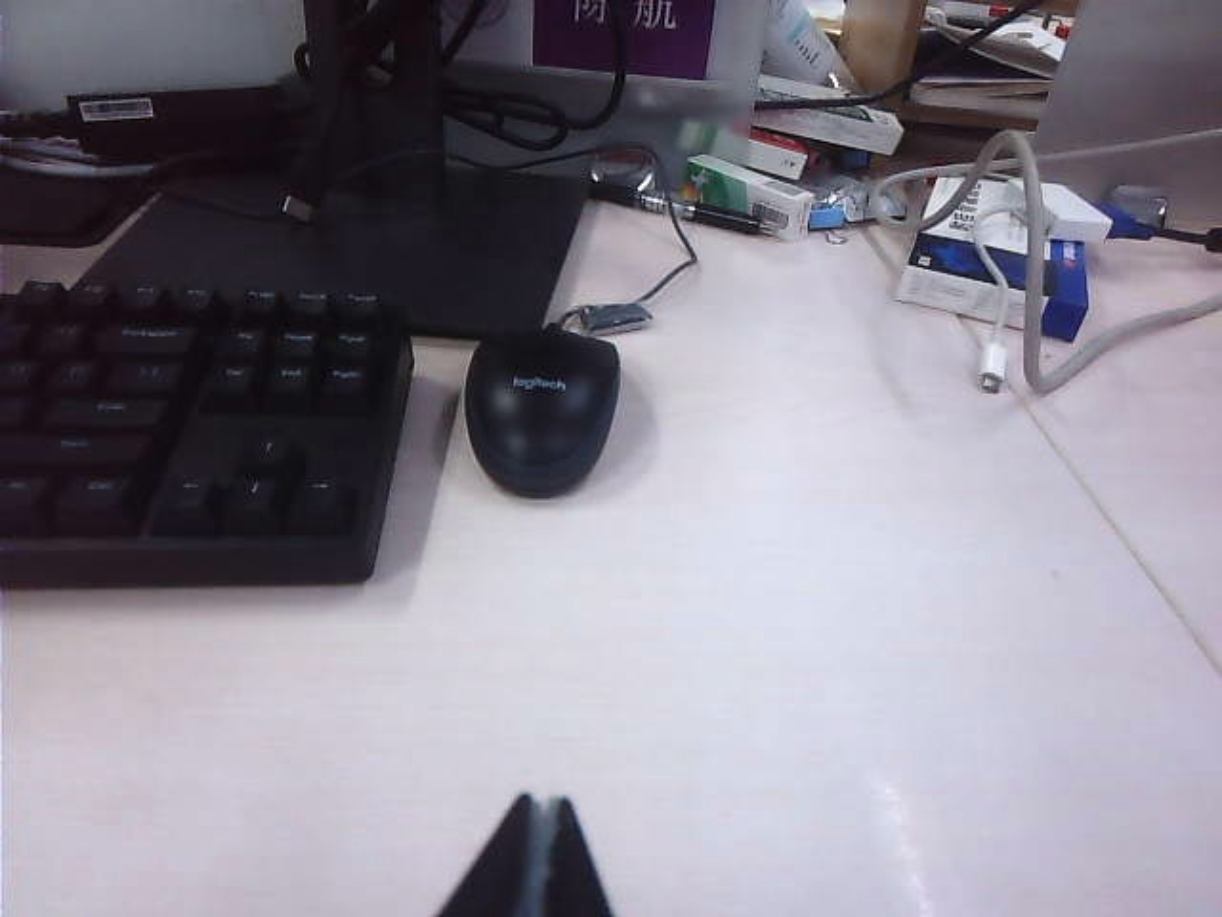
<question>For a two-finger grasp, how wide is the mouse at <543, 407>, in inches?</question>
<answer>2.3</answer>
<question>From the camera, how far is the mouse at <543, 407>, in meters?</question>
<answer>0.326</answer>
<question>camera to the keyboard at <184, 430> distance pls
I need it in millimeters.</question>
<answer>299</answer>
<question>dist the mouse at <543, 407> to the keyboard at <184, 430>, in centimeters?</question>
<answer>12.4</answer>
